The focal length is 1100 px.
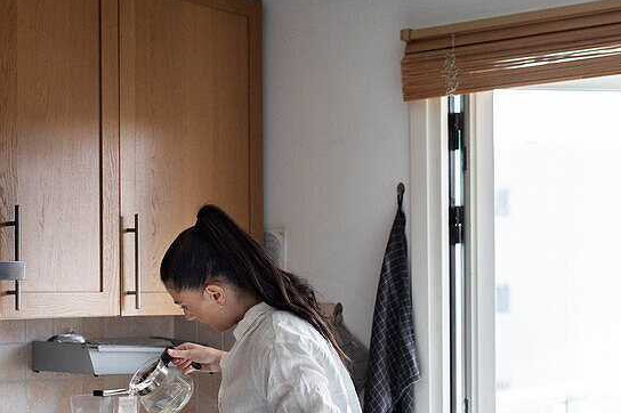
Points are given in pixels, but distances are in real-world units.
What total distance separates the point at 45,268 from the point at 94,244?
182 mm

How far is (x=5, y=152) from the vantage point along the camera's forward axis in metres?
2.78

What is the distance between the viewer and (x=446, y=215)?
10.5 feet

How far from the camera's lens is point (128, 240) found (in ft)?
10.2

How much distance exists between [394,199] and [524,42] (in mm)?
615

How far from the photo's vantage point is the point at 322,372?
2.22m

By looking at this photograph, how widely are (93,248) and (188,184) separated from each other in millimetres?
425

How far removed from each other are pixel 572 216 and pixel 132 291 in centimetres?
128

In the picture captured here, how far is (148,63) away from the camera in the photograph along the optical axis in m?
3.21

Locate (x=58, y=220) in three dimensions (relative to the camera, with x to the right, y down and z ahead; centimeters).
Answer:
(-67, 4, 292)

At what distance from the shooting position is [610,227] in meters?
3.15

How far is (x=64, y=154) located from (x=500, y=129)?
124cm

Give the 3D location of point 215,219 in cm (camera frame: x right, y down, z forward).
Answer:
(-21, 3, 237)

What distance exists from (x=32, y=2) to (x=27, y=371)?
1088 mm

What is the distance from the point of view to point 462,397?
320 centimetres

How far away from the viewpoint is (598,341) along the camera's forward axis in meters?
3.15

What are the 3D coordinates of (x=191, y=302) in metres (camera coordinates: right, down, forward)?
(-0.26, 0.21, 2.39)

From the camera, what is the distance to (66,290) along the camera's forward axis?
2926 millimetres
